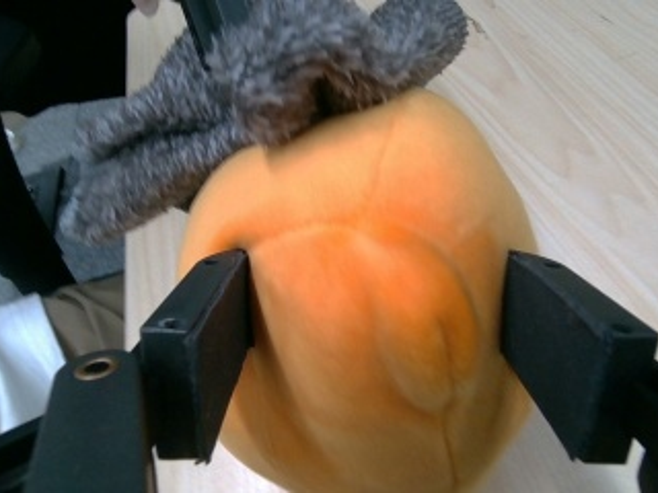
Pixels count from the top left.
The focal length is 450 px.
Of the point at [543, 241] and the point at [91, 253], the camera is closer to the point at [543, 241].
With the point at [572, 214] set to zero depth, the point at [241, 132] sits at -9.5 cm.
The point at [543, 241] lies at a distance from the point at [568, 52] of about 16.3 cm.
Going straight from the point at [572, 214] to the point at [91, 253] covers 117.0 cm.
